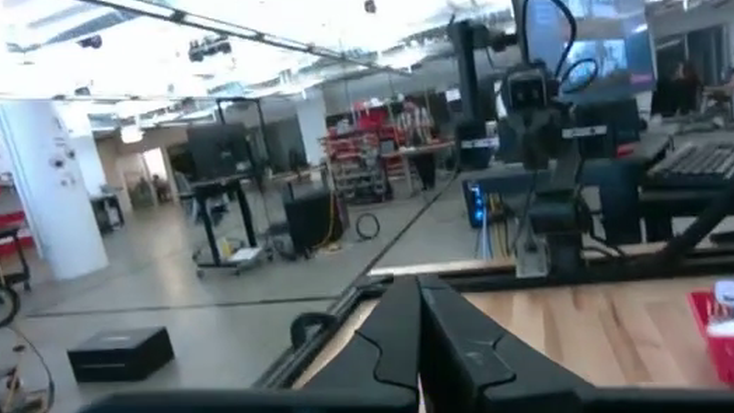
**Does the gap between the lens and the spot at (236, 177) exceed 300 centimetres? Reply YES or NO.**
YES

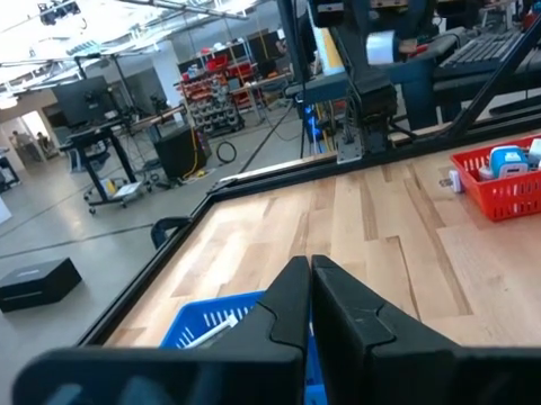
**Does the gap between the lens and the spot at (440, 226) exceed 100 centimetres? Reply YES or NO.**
NO

